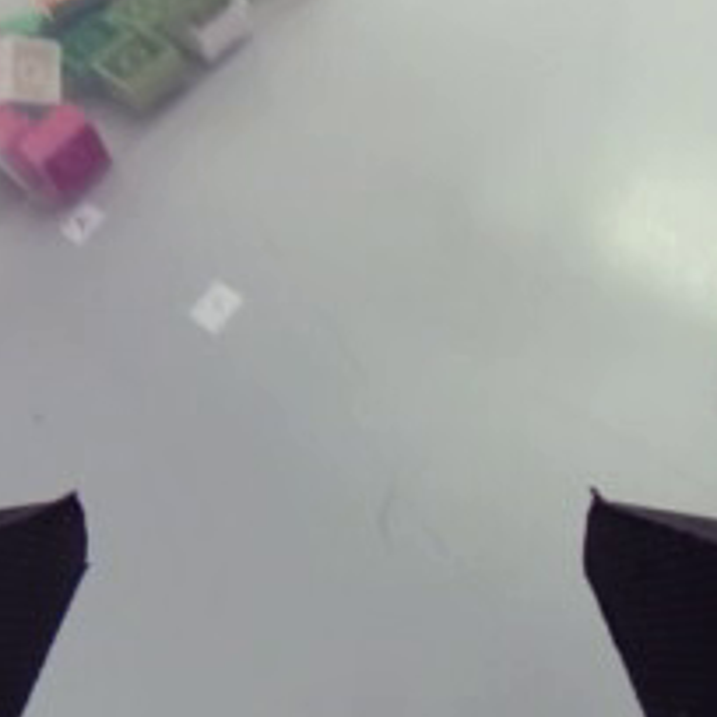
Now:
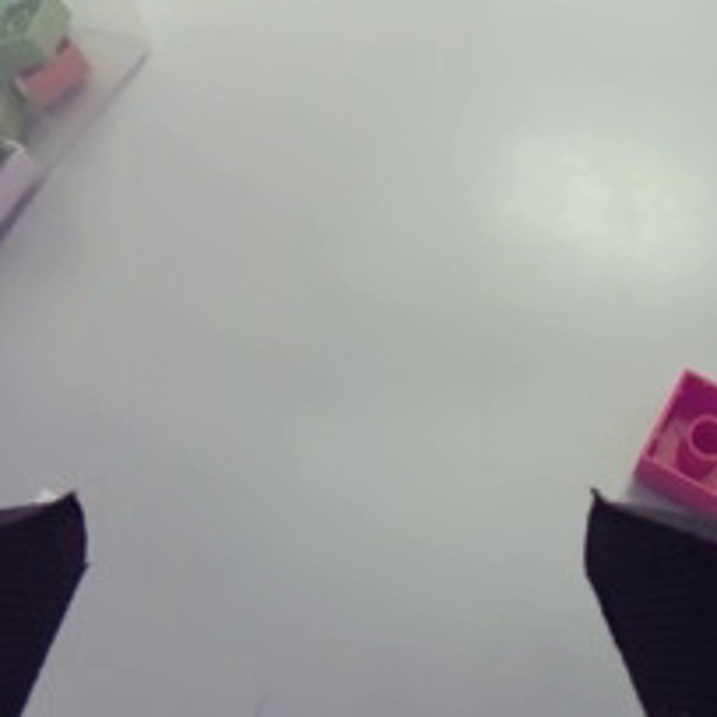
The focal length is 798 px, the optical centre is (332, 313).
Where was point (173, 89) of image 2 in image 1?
out of view
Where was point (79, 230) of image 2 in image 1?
[279, 83]
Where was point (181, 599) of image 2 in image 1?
[324, 397]
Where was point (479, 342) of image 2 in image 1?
[625, 235]
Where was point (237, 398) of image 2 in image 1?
[407, 240]
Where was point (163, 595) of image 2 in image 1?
[308, 392]
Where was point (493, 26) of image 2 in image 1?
out of view
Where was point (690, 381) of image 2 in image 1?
out of view
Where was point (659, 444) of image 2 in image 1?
out of view
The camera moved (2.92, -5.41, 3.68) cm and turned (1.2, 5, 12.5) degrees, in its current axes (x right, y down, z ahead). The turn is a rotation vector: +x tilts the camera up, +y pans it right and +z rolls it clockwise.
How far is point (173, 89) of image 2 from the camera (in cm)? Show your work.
Match in image 1: out of view, so can't triangulate
Depth by eye ≈ 35.3 cm
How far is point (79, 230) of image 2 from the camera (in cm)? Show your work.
Match in image 1: (279, 83)
Lens distortion: too large to triangulate
Depth by eye ≈ 32.5 cm
